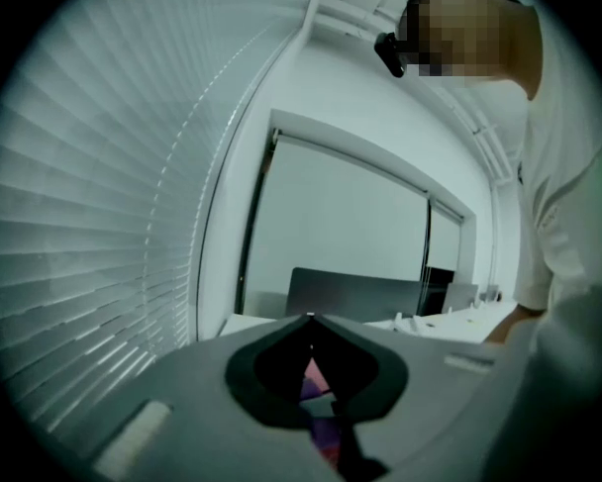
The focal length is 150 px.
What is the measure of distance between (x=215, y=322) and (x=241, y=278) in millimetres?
373

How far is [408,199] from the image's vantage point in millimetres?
1038

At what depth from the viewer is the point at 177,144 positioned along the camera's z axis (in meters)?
0.185

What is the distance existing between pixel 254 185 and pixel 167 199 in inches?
26.75

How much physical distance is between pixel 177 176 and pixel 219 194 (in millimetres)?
157

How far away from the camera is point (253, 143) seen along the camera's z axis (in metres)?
0.570

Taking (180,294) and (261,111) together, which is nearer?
(180,294)

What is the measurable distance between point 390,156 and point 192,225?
1.160m

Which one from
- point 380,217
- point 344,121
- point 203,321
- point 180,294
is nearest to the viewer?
point 180,294

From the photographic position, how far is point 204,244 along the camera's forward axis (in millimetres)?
348

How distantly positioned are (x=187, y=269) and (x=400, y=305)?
1031 mm

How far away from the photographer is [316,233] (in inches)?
34.11

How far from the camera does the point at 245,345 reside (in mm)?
64

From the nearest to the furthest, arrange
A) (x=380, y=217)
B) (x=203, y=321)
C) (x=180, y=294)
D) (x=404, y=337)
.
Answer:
(x=404, y=337) < (x=180, y=294) < (x=203, y=321) < (x=380, y=217)

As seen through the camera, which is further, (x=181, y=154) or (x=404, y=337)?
(x=181, y=154)

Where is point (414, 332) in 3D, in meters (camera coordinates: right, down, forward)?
(0.635, 0.514, 0.638)

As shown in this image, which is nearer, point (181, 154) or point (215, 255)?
point (181, 154)

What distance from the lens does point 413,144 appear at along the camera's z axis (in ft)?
2.803

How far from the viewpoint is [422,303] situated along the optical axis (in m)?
1.150

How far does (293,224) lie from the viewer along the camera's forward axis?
83.8cm

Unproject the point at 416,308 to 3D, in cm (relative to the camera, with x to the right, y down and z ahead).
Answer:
(76.1, 44.6, 78.9)

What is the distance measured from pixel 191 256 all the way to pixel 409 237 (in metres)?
1.341

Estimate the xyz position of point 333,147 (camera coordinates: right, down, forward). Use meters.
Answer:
(0.219, -0.643, 0.920)
